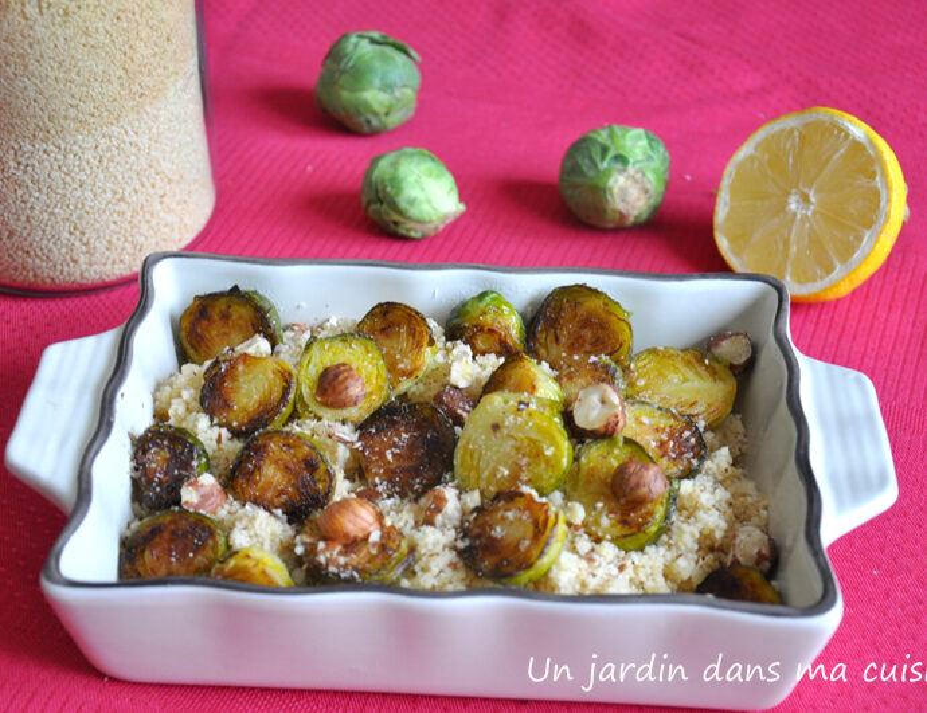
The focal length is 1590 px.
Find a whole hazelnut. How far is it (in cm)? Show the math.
Location: (349, 520)
Edges: (319, 525), (382, 516)
Apparent span = √((382 - 319)² + (525 - 516)²) = 64 px
Actual span ≈ 1.6 cm
Depth = focal length × actual span / apparent span = 1590 × 1.6 / 64 = 39.8 cm
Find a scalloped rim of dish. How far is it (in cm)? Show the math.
Location: (488, 591)
Edges: (96, 435), (810, 473)
Apparent span = √((810 - 96)² + (473 - 435)²) = 715 px
Actual span ≈ 18.0 cm
Depth = focal length × actual span / apparent span = 1590 × 18.0 / 715 = 40.0 cm
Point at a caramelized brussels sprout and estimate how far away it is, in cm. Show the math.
Location: (512, 446)
Edges: (454, 450), (570, 443)
Apparent span = √((570 - 454)² + (450 - 443)²) = 116 px
Actual span ≈ 3.0 cm
Depth = focal length × actual span / apparent span = 1590 × 3.0 / 116 = 41.1 cm
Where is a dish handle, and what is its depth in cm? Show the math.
Location: (847, 446)
Edges: (832, 364), (860, 524)
Apparent span = √((860 - 832)² + (524 - 364)²) = 162 px
Actual span ≈ 4.2 cm
Depth = focal length × actual span / apparent span = 1590 × 4.2 / 162 = 41.2 cm
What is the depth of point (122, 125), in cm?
50.1
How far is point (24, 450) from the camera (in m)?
0.406
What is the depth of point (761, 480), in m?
0.431
